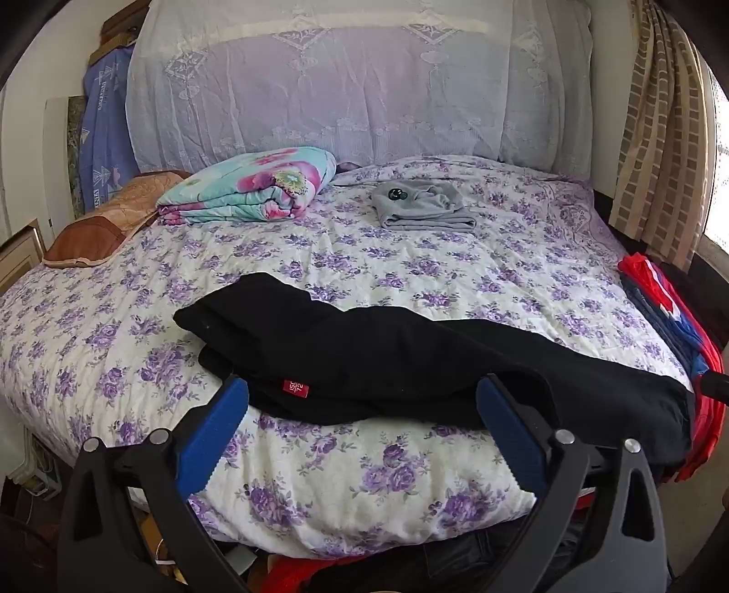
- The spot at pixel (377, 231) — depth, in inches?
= 23.5
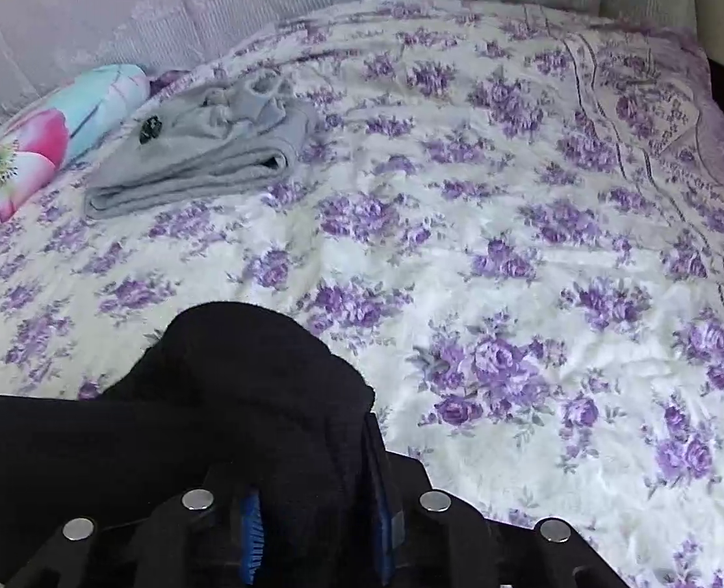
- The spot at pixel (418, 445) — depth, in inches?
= 6.3
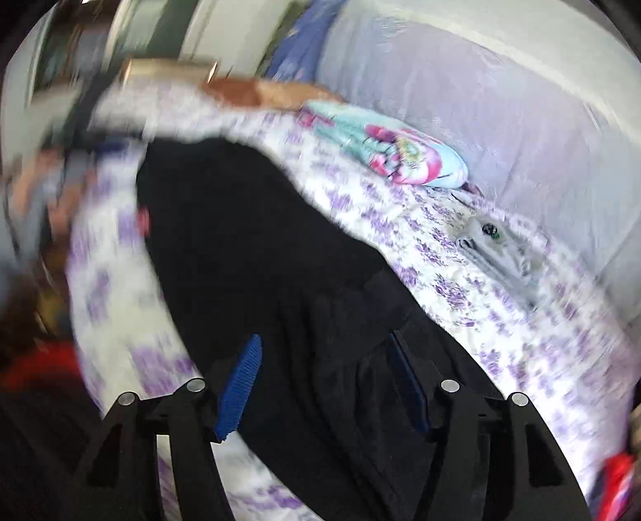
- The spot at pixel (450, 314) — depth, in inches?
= 11.3
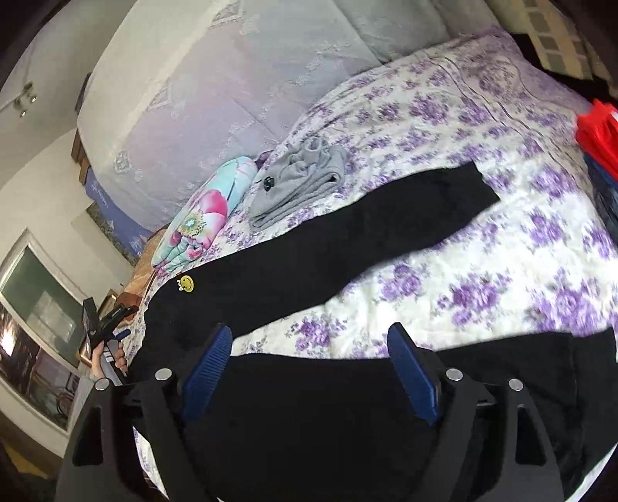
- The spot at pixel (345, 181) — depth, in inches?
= 17.1
